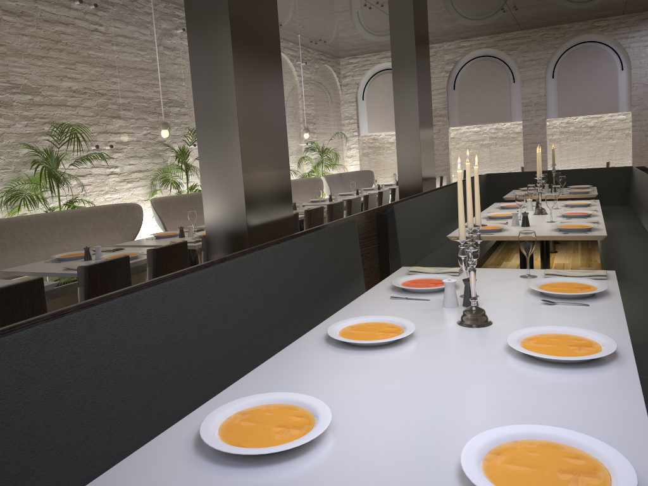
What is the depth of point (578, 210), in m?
5.194
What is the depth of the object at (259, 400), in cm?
137.3
